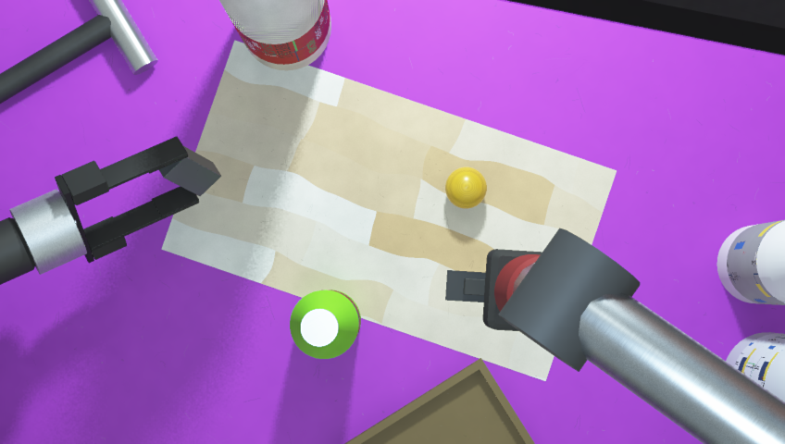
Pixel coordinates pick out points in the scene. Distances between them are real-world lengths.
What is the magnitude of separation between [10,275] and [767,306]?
0.710m

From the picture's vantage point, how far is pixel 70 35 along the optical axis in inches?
54.92

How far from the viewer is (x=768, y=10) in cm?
216.9

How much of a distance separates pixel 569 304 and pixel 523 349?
530 mm

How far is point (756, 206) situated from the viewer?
4.643ft

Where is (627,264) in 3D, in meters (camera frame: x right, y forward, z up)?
(0.227, 1.412, -0.041)

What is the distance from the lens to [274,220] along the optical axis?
1412 mm

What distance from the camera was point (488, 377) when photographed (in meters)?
1.392

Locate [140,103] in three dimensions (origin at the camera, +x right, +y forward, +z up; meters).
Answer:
(-0.245, 1.416, 0.115)

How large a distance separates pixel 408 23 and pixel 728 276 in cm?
39.0

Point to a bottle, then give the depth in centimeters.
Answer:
(325, 324), 117.7 centimeters

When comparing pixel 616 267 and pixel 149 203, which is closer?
pixel 616 267

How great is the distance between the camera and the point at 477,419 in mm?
1401

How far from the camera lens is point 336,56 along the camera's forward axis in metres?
1.419

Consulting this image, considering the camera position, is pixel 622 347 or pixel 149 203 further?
pixel 149 203

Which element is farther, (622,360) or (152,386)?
(152,386)

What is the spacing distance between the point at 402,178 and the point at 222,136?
179 mm

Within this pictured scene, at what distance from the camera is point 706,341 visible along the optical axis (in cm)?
140.9
